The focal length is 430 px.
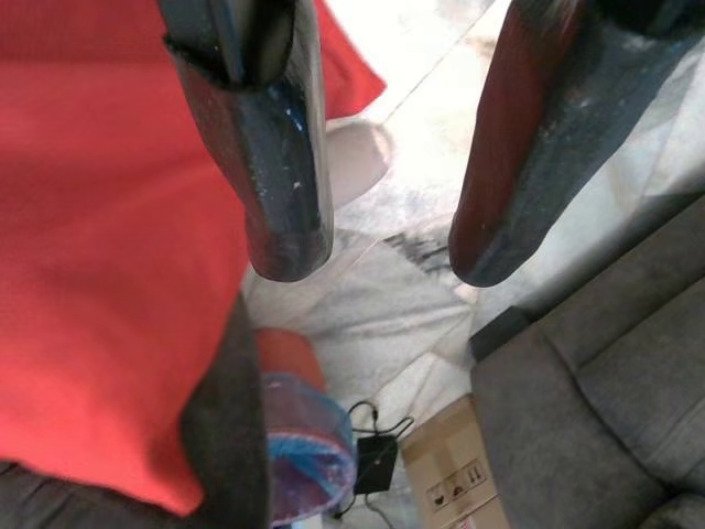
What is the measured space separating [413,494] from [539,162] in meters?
1.12

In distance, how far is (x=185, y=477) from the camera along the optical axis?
0.907ft

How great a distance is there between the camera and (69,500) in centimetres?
26.0

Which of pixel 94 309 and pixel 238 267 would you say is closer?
pixel 94 309

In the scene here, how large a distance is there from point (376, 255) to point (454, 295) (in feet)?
0.66

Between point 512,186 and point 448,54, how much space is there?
61.2 centimetres

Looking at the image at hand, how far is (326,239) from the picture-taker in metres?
0.09

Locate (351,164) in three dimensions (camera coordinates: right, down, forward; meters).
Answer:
(-0.004, -0.156, 0.637)

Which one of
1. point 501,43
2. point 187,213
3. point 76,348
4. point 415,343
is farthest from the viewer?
point 415,343

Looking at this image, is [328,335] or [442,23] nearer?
[442,23]

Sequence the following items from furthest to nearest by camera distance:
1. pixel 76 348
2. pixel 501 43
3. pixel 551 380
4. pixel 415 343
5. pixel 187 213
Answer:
pixel 415 343, pixel 551 380, pixel 187 213, pixel 76 348, pixel 501 43

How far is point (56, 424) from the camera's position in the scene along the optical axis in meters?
0.23

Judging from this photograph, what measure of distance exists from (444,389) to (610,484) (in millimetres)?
452

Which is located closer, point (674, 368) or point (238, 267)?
point (238, 267)

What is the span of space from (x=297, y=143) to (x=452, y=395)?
3.511 ft

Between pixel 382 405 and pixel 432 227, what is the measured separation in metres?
0.48

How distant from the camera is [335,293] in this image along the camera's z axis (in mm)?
810

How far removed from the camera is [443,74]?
0.61 m

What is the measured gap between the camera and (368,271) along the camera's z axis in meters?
0.79

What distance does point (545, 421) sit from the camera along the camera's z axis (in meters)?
0.72

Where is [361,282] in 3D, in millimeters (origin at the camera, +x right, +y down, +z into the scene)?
(14, 22, 806)

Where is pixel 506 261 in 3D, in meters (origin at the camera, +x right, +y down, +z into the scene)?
(0.031, -0.002, 0.087)

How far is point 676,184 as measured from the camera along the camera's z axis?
800mm
